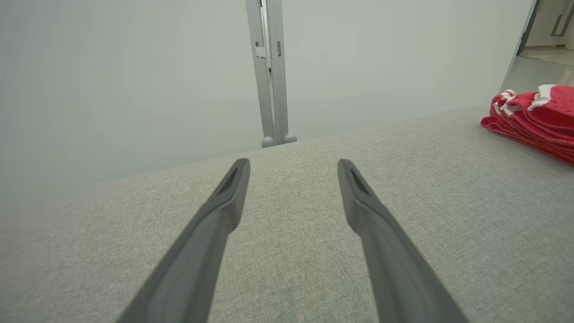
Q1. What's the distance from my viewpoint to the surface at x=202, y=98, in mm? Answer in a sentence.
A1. The z-distance from the camera to the surface at x=202, y=98 is 565 mm.

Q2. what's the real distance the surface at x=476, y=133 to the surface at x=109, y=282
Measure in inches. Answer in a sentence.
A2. A straight line from the surface at x=476, y=133 to the surface at x=109, y=282 would be 20.2 in long.

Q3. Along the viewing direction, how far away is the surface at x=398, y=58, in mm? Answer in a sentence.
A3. Looking through the camera, the surface at x=398, y=58 is about 658 mm away.

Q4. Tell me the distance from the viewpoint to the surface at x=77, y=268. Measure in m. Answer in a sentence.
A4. The distance from the camera to the surface at x=77, y=268 is 0.183 m.

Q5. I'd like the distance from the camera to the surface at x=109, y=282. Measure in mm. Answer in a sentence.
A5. The camera is separated from the surface at x=109, y=282 by 171 mm.

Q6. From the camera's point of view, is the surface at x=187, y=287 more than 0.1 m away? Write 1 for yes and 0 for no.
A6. 0

